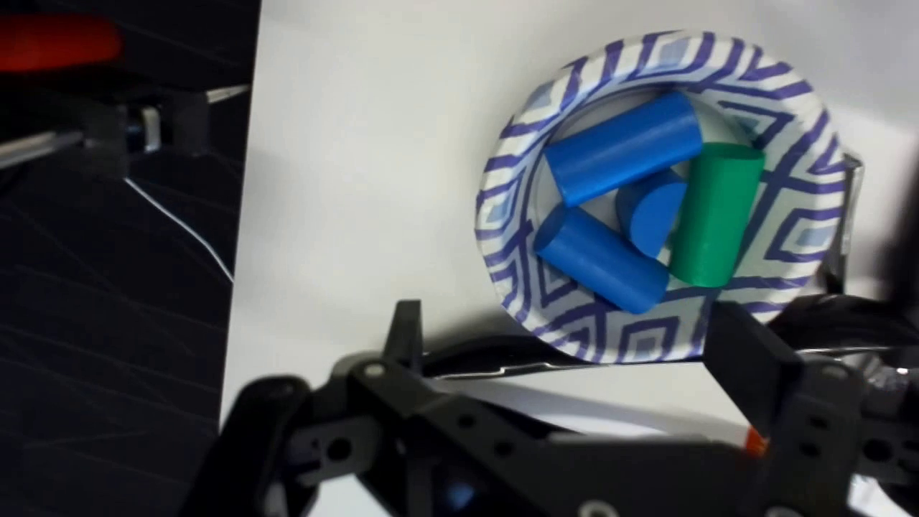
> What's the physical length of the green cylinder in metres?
0.065 m.
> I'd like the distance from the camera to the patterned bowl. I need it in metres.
0.229 m.
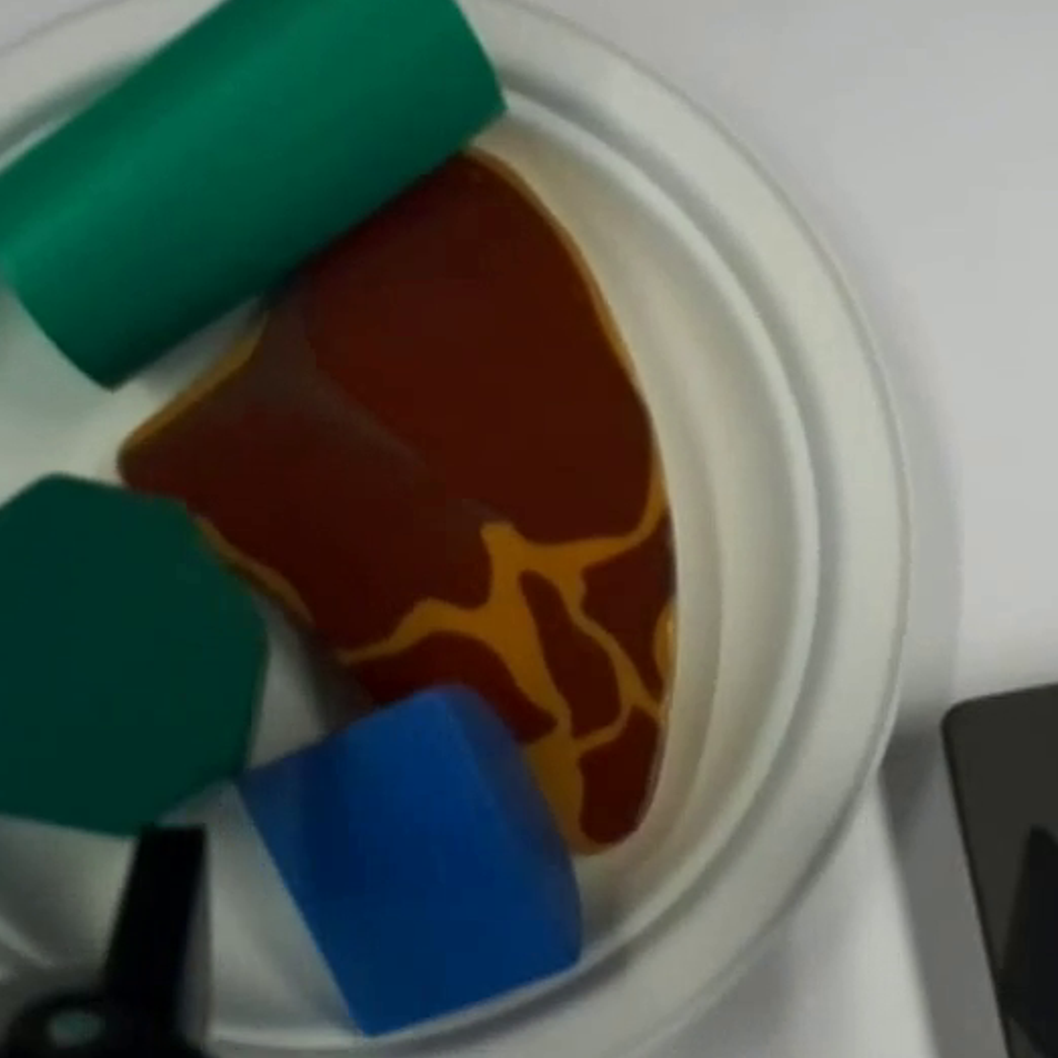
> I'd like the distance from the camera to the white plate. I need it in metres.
0.193 m.
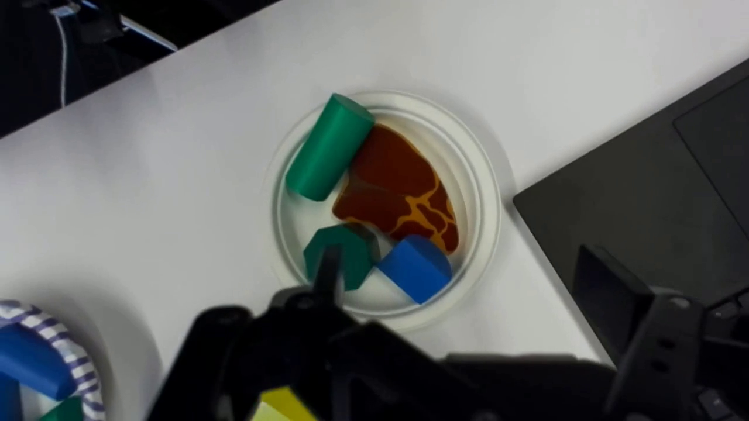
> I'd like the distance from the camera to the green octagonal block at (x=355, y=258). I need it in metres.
0.240 m.
